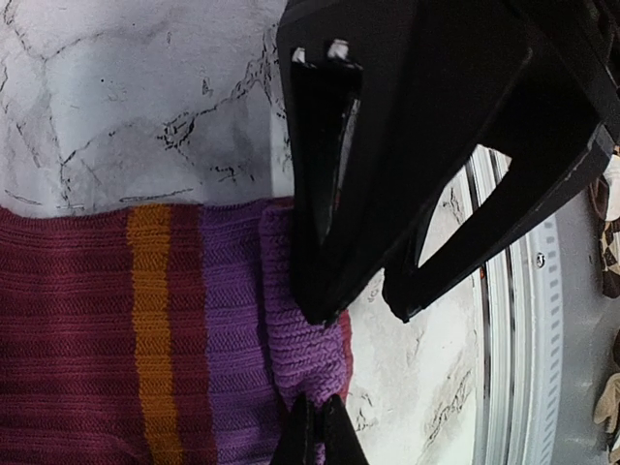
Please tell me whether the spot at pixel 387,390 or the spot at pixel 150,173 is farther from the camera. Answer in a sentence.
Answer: Of the spot at pixel 387,390 and the spot at pixel 150,173, the more remote from the camera is the spot at pixel 387,390.
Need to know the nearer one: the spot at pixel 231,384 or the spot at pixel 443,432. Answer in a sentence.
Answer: From the camera's viewpoint, the closer of the spot at pixel 231,384 and the spot at pixel 443,432 is the spot at pixel 231,384.
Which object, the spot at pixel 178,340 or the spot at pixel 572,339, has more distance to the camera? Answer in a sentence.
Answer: Comparing how far the spot at pixel 178,340 and the spot at pixel 572,339 are from the camera, the farther is the spot at pixel 572,339.
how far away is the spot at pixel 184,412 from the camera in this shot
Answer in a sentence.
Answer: Measured from the camera, the spot at pixel 184,412 is 7.9 cm away.
